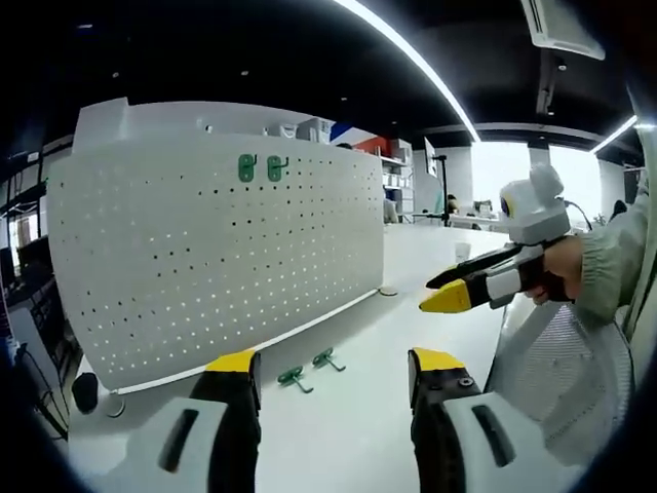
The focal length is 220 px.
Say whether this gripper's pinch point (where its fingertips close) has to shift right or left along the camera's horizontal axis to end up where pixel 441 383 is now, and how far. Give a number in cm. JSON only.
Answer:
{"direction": "right", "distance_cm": 4.9}

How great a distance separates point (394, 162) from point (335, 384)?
409.5 centimetres

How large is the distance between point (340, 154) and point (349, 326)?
14.33 inches

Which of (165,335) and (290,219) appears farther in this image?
(290,219)

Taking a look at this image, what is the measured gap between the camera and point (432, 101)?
2.89 metres

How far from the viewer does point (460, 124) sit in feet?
12.35

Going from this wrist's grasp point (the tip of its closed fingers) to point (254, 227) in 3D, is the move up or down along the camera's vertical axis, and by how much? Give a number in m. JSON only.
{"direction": "up", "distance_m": 0.087}

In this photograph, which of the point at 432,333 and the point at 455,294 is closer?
the point at 455,294

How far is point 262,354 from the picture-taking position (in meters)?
0.34

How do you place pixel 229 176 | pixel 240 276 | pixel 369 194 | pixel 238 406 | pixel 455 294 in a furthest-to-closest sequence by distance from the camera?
pixel 369 194 → pixel 240 276 → pixel 229 176 → pixel 455 294 → pixel 238 406

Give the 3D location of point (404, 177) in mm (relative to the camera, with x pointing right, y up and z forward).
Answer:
(1532, 1548, 4223)

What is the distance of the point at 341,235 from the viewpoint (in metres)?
0.47

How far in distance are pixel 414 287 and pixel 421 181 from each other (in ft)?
16.76

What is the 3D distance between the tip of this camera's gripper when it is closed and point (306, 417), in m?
0.19

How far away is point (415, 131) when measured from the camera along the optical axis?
4319 millimetres

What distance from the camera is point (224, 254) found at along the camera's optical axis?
29.8cm

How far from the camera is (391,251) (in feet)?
3.43

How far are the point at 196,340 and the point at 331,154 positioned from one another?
1.388ft

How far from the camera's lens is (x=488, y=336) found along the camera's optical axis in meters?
0.33

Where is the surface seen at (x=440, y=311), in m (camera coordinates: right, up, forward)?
(0.099, -0.055, 0.174)

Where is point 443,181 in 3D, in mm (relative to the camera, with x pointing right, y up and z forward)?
(1171, 727, 1983)

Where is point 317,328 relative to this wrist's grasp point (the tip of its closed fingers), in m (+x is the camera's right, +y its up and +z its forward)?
(-0.028, -0.111, 0.309)

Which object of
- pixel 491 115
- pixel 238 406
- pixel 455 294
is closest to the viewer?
pixel 238 406

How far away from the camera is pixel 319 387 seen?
271mm

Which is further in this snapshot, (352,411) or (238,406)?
(352,411)

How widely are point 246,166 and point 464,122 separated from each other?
14.893ft

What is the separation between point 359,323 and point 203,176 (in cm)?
40.2
